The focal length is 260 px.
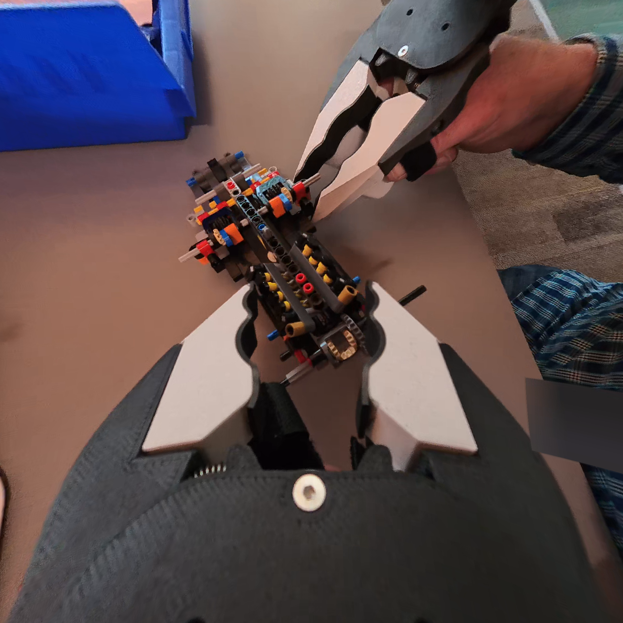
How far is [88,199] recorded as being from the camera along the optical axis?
22.9 centimetres

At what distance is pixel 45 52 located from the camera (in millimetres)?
162

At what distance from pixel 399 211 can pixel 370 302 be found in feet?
0.547

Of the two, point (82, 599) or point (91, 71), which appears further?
point (91, 71)

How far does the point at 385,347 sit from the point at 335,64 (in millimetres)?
334

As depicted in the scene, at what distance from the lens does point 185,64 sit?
0.210 metres

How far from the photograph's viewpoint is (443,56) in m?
0.143

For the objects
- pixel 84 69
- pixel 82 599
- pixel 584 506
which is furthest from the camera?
pixel 584 506

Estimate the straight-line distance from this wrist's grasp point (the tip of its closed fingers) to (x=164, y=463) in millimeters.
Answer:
111

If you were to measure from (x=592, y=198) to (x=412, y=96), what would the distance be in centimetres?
164.3

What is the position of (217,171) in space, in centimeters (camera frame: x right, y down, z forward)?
(-7.8, -11.6, 21.6)

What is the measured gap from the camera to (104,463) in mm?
57

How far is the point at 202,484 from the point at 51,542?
0.027 metres

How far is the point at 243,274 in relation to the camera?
7.72 inches

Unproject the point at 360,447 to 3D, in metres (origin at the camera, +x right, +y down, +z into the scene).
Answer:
(0.037, 0.105, 0.202)

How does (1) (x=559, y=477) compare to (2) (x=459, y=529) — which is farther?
(1) (x=559, y=477)

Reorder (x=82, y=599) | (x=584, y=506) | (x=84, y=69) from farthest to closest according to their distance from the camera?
(x=584, y=506)
(x=84, y=69)
(x=82, y=599)

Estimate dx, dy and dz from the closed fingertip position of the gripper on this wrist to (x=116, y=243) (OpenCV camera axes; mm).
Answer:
(-167, -42, 71)

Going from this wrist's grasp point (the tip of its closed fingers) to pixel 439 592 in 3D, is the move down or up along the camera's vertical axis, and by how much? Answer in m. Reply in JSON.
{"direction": "down", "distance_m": 0.057}

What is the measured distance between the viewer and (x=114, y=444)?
0.061 meters

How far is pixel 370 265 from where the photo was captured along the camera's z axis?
9.29 inches

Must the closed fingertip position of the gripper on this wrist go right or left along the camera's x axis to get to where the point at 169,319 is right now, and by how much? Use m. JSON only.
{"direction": "left", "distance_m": 0.116}

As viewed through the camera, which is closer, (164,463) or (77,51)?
(164,463)

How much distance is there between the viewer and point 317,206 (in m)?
0.195

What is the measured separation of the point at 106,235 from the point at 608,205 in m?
1.846

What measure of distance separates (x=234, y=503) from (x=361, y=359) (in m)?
0.180

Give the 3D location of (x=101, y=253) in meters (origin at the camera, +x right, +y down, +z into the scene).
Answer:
(-0.177, -0.049, 0.220)
